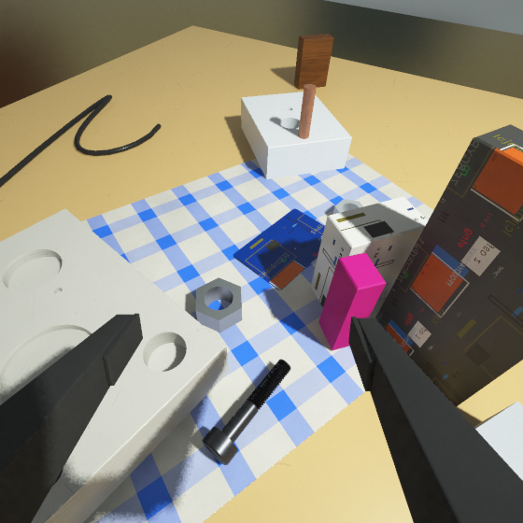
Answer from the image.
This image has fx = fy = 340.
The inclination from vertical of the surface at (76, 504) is 0 degrees.
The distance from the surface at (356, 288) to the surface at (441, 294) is 5.1 centimeters.
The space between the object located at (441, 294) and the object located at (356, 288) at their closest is 2.5 centimeters.
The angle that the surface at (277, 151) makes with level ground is 89 degrees.
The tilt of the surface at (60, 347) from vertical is 90 degrees.
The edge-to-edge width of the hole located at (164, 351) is 2.4 centimeters.
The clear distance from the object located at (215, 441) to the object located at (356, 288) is 3.5 centimeters.
